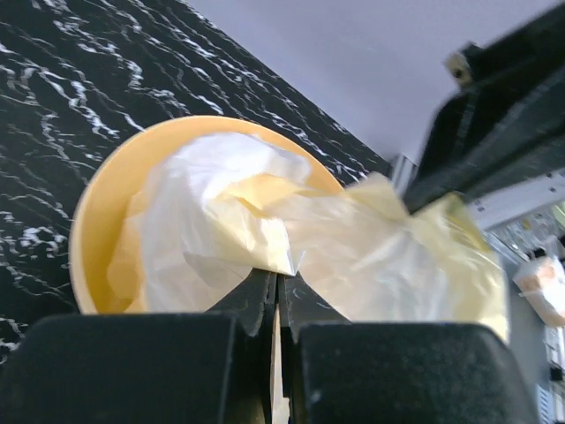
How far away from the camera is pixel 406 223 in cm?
15.9

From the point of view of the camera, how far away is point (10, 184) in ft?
1.40

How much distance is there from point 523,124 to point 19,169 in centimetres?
53.5

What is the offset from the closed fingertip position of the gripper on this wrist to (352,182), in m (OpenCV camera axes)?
(0.148, -0.089, 0.582)

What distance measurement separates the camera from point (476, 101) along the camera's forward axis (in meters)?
0.17

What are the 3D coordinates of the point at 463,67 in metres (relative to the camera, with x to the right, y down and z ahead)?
(0.099, -0.081, 0.188)

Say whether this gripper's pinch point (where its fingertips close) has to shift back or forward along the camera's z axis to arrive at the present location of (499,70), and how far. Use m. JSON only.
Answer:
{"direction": "forward", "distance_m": 0.032}

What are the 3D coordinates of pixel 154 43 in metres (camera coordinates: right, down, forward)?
(-0.247, -0.326, 0.648)

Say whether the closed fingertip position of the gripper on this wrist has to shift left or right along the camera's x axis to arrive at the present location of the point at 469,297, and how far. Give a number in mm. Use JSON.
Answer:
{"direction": "right", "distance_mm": 74}

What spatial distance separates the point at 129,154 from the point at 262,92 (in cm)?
52.3

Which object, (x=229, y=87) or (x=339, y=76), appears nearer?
(x=229, y=87)

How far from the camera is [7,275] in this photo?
38.5 cm

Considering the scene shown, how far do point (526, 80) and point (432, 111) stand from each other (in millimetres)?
668

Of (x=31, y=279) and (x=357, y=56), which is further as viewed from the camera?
(x=357, y=56)

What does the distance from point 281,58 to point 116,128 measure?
1.412ft

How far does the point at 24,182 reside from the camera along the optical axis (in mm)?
437

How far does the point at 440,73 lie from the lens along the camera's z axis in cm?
70.2

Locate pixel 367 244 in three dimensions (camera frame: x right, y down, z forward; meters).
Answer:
(0.036, 0.012, 0.148)

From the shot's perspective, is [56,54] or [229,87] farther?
[229,87]

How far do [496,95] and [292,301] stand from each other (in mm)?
156

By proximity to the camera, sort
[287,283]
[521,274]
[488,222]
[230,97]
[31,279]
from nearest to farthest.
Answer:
[287,283], [31,279], [488,222], [230,97], [521,274]

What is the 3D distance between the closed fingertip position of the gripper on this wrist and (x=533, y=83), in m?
0.14

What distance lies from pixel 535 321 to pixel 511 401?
98.7cm

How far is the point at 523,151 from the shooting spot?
0.15m

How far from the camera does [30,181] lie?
0.44 m

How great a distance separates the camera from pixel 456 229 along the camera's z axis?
149 mm

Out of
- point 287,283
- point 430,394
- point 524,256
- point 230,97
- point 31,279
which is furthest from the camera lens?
point 524,256
